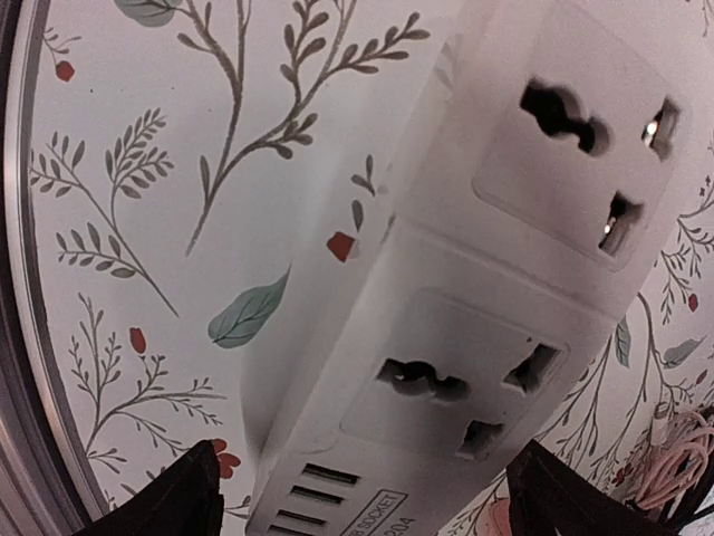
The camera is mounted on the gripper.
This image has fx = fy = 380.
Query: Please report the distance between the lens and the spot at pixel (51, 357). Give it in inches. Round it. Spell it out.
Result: Four inches.
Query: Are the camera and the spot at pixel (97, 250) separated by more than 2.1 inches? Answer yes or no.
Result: Yes.
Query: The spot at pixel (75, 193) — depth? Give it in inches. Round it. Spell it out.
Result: Four inches.
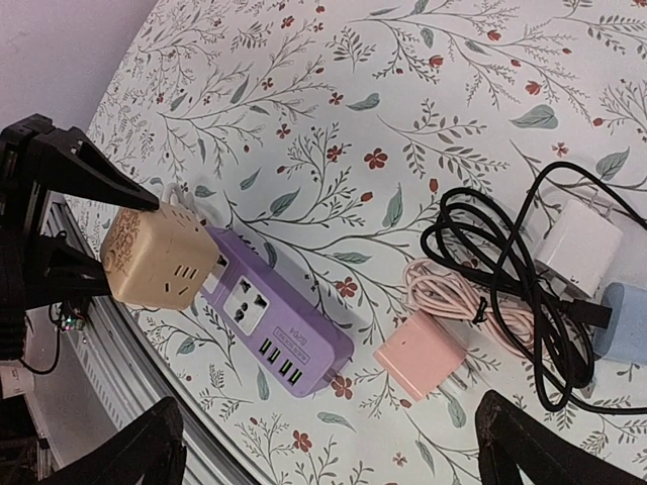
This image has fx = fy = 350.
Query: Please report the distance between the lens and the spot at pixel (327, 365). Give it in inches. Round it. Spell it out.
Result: Eight inches.
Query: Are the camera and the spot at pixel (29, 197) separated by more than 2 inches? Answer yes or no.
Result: Yes.
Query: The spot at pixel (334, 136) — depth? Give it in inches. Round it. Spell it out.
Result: Ten inches.
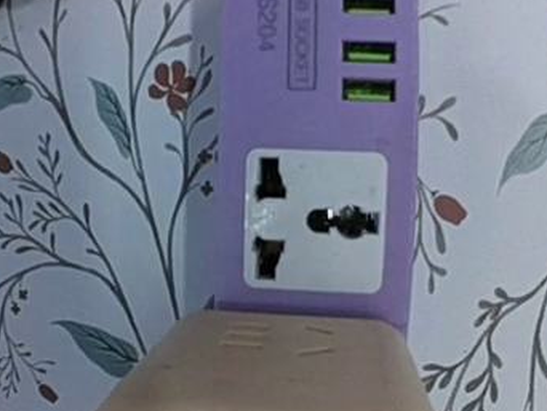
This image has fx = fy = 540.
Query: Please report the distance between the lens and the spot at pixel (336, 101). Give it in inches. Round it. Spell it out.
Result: Five inches.
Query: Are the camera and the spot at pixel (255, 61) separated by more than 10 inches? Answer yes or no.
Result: No.
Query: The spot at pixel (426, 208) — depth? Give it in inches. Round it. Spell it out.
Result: Six inches.
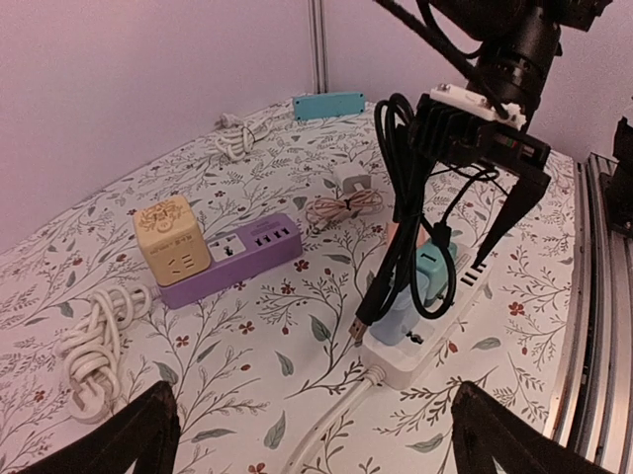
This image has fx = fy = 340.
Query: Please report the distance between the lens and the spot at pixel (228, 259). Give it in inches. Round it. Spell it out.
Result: Thirteen inches.
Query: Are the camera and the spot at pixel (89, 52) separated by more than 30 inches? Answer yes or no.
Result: No.
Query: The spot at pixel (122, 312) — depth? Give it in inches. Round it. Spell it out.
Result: Twelve inches.
